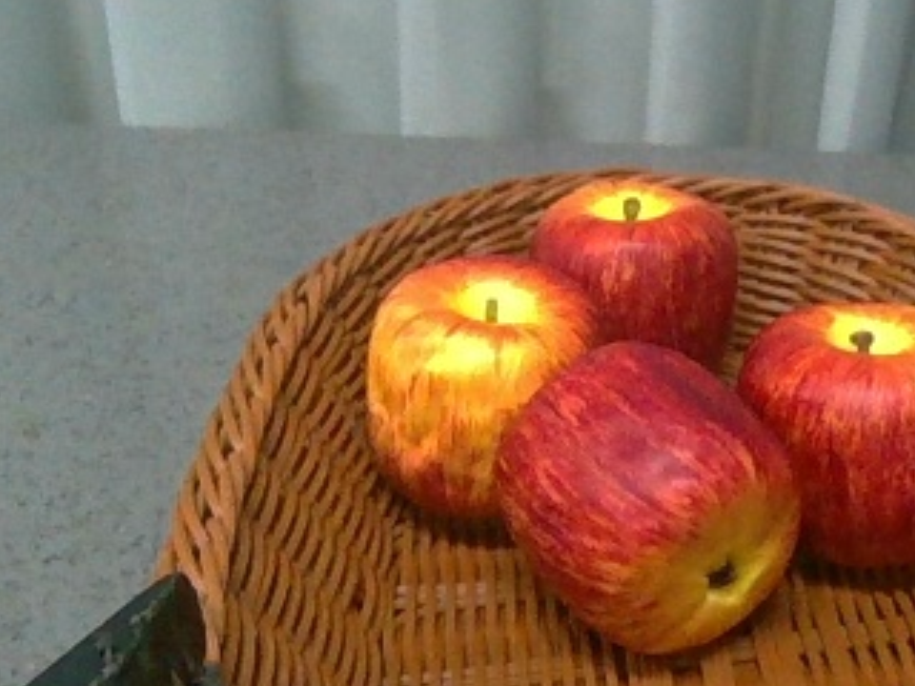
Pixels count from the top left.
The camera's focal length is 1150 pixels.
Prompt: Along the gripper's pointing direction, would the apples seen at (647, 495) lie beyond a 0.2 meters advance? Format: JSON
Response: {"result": false}

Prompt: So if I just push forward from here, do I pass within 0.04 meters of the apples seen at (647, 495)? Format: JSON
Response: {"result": false}

